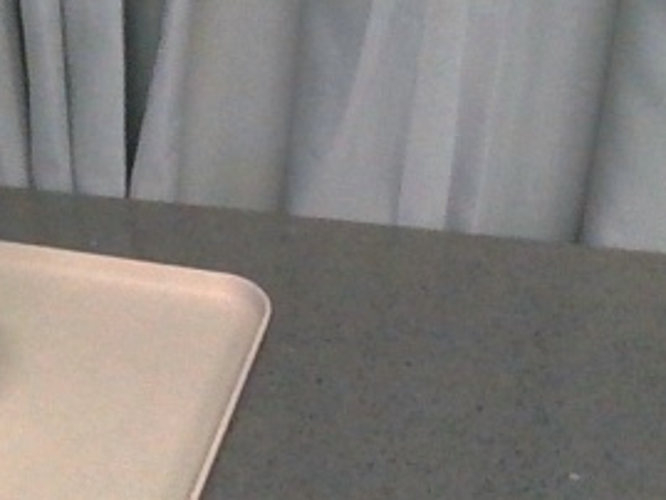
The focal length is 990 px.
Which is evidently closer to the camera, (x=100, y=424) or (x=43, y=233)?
(x=100, y=424)

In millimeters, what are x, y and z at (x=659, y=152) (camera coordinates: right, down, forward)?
(183, -55, 584)

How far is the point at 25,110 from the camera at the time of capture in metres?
0.656

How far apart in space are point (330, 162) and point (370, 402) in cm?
18.3

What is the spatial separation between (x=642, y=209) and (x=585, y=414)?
0.166 m

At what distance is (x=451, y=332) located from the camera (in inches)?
21.58

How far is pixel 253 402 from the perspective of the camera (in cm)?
48.3

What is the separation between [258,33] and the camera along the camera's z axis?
60.3 cm

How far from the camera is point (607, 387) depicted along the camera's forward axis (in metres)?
0.513

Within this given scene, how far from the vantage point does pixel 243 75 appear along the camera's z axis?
0.619 m

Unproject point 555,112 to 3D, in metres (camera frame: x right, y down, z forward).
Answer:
(0.132, -0.082, 0.614)

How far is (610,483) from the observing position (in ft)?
1.478

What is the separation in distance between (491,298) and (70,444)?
0.860 feet

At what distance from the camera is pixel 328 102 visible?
0.599 metres

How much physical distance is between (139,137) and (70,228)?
0.076 metres

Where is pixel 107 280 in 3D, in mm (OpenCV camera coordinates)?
(-133, 18, 572)

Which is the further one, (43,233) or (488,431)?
(43,233)

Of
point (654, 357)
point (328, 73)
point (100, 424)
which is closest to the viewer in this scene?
point (100, 424)

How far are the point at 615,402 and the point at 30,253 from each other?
0.337 metres

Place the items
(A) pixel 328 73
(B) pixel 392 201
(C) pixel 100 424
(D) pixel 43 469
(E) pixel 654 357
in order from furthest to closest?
(B) pixel 392 201
(A) pixel 328 73
(E) pixel 654 357
(C) pixel 100 424
(D) pixel 43 469

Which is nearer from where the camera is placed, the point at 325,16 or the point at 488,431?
the point at 488,431

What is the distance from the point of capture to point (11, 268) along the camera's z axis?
57.8 cm

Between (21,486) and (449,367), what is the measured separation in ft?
0.737
